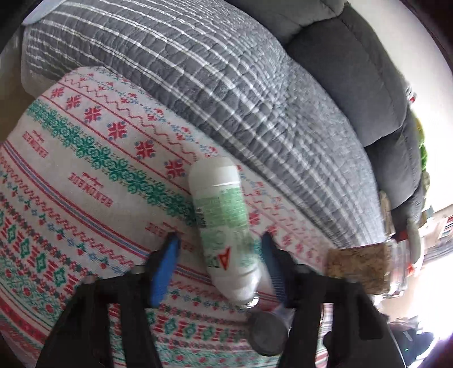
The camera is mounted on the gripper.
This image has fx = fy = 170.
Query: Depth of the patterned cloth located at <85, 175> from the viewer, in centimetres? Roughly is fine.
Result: Around 10 centimetres.
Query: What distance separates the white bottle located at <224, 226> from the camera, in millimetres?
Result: It's 113 millimetres away.
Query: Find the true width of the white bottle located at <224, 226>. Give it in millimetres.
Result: About 35 millimetres.
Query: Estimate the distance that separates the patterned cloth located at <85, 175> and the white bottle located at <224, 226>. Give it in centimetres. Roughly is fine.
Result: It comes to 11 centimetres.
